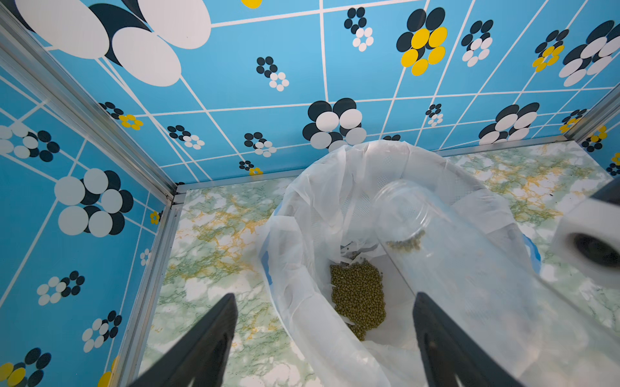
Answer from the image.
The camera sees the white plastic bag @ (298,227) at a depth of 21.8 cm.
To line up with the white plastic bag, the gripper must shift left.
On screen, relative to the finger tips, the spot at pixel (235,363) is lower.
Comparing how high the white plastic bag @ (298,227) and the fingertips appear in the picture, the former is higher.
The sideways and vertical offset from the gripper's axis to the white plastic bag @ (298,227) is 2.2 cm to the left and 4.9 cm down.
